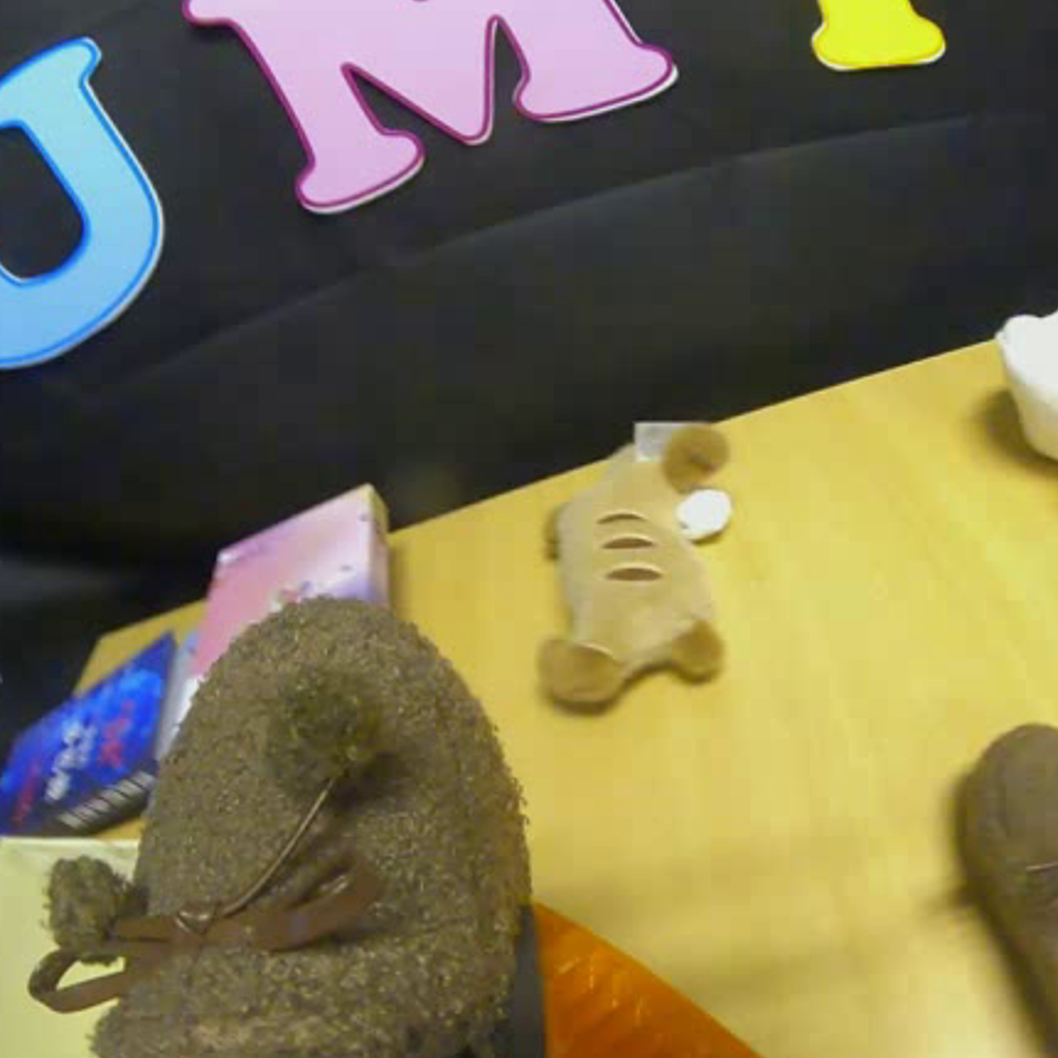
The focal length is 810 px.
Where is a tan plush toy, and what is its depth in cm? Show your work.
Location: (633, 576)
Edges: (557, 561), (703, 566)
Size in pixels = √((703 - 557)² + (566 - 561)²) = 146 px
Actual size ≈ 9.7 cm
Distance = focal length · actual size / size in pixels = 810 · 9.7 / 146 = 53.8 cm
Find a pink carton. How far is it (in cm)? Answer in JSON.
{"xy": [316, 557], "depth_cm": 61.8}
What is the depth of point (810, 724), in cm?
43.1
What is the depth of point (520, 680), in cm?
56.2
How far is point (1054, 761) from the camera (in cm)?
30.0
